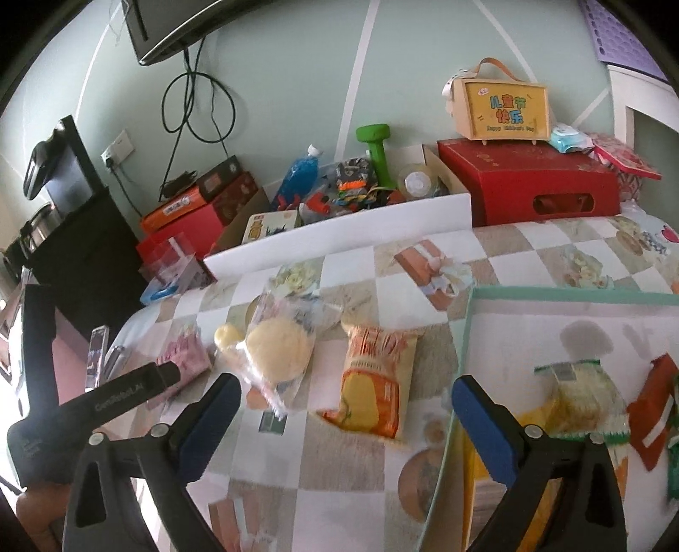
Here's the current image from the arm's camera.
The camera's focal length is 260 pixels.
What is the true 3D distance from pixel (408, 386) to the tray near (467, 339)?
about 5cm
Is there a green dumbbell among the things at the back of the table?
Yes, a green dumbbell is standing up among the items at the back.
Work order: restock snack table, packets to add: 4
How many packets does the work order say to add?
4 packets
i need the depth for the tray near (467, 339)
about 18cm
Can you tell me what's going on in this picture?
A gripper with dark jaws is held over a table with a checkered cloth, where packaged snacks lie in front of boxes and assorted items set against a pale green wall.
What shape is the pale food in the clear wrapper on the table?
It is round.
